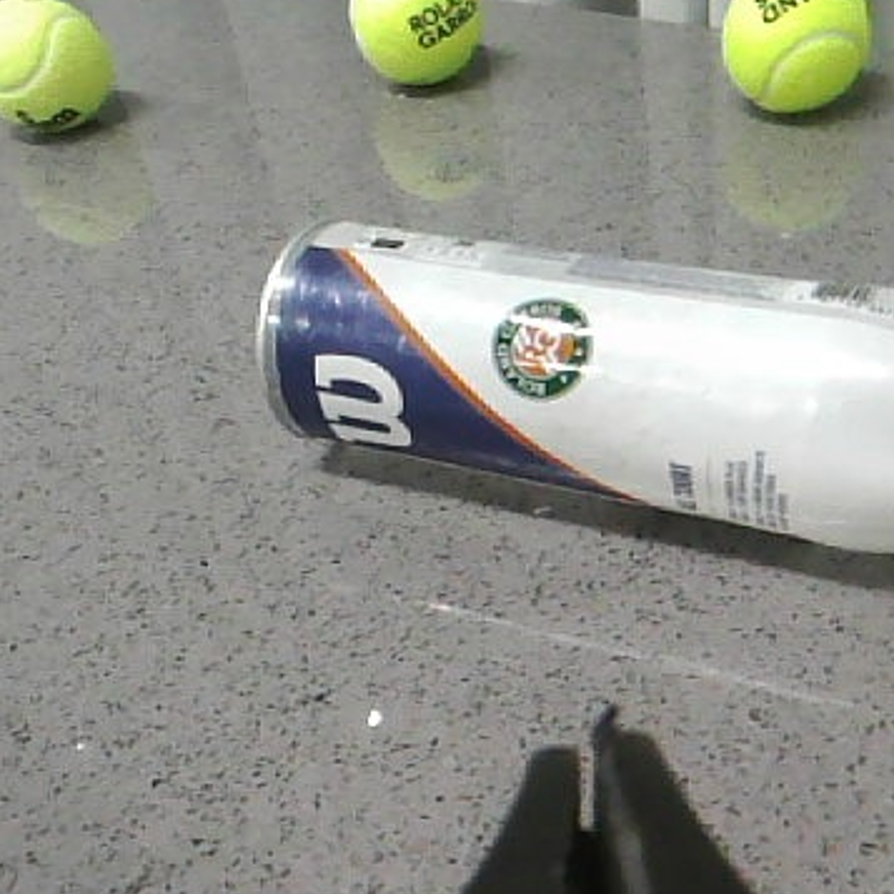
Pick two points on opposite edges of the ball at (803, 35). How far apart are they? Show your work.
Real size ≈ 6.7 cm
Edges: (722, 35), (870, 35)
Apparent size = 870 − 722 = 148 px
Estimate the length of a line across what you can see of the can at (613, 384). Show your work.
Real size ≈ 6.9 cm
Edges: (598, 493), (631, 262)
Apparent size = √((631 − 598)² + (493 − 262)²) = 233 px
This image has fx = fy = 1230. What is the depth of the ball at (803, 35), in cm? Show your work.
Depth = focal length × real size ÷ apparent size = 1230 × 6.7 ÷ 148 = 55.7 cm
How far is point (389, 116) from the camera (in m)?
0.640
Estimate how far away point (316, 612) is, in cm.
36.5
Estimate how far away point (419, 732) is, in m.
0.326
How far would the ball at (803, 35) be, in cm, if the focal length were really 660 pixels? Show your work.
Depth = focal length × real size ÷ apparent size = 660 × 6.7 ÷ 148 = 29.9 cm
